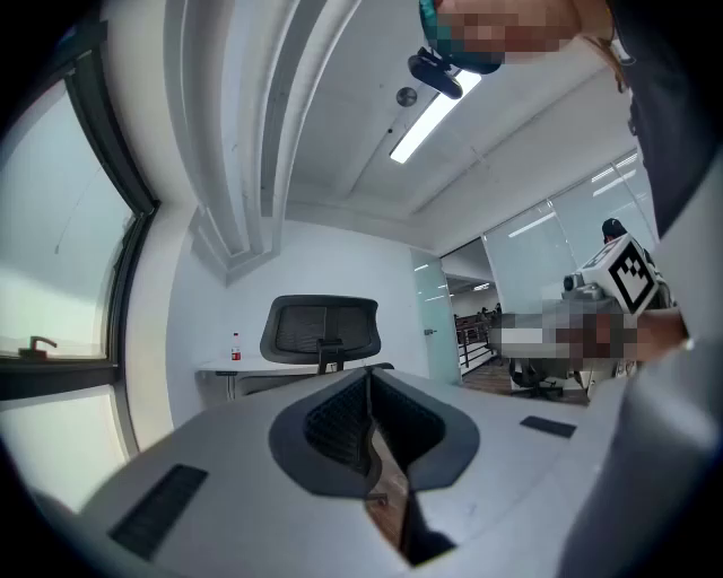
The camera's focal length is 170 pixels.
Measured from the camera, the small bottle at (234, 348) is 1.0 metres away.
Going straight from the small bottle at (234, 348) to the white desk at (242, 369) covers 0.2 metres.
The camera is separated from the white desk at (242, 369) by 0.9 metres.
Of the spot at pixel (255, 204) and the spot at pixel (321, 230), the one with the larger depth is the spot at pixel (321, 230).
The vector from the spot at pixel (412, 244) to the spot at pixel (321, 230) has a length of 1.7 metres.
Going straight from the spot at pixel (255, 204) to the spot at pixel (416, 294) covers 2.3 metres.
